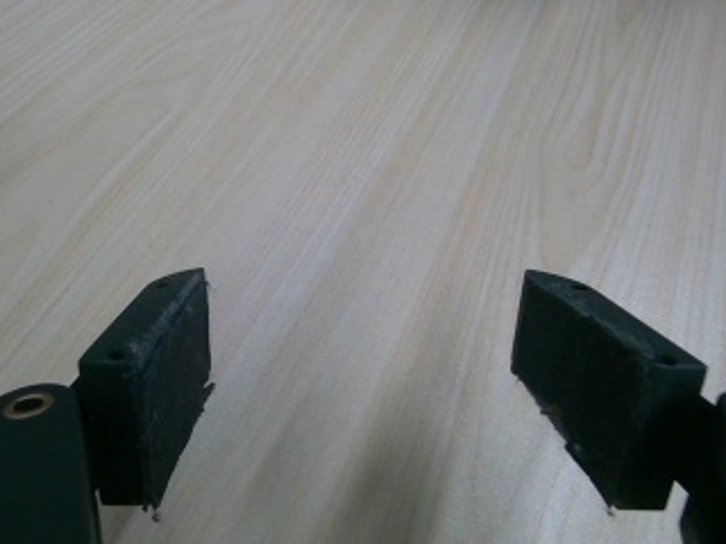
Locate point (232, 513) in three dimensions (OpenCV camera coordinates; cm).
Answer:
(-3.3, 6.1, 12.1)

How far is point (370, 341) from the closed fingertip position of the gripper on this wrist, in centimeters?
3.7

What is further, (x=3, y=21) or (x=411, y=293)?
(x=3, y=21)

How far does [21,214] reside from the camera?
0.547ft

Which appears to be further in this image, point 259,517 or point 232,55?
point 232,55

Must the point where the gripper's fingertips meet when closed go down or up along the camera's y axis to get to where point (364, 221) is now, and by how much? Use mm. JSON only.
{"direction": "up", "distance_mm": 25}

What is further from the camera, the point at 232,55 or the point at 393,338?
the point at 232,55

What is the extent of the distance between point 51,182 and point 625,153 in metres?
0.219

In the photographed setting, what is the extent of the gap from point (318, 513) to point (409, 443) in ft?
0.097

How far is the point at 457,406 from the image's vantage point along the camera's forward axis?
5.49 inches

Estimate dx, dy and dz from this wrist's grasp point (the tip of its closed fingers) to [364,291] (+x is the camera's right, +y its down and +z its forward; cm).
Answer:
(0.1, -0.1, 4.4)

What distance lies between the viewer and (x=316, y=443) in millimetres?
132

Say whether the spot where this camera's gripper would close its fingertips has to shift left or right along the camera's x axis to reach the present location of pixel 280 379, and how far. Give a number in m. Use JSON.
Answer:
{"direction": "left", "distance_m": 0.024}

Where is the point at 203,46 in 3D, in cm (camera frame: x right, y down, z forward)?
(-7.5, -10.5, 22.4)

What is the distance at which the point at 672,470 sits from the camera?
7.3 centimetres

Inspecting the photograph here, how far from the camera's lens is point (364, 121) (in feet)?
0.658

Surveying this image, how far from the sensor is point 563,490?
5.10 inches

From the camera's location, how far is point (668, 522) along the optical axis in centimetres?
10.9

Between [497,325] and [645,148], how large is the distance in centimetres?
10.4

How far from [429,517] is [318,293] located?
0.070 meters

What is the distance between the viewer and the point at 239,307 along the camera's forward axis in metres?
0.152

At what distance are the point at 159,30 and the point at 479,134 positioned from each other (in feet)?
0.525

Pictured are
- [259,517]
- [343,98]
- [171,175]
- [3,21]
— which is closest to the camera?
[259,517]

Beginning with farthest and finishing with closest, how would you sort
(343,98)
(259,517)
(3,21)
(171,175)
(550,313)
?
(3,21), (343,98), (171,175), (259,517), (550,313)

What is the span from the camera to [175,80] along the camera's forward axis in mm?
209

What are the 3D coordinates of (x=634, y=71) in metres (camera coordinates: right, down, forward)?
(0.119, -0.088, 0.226)

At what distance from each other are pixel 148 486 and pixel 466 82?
0.660 feet
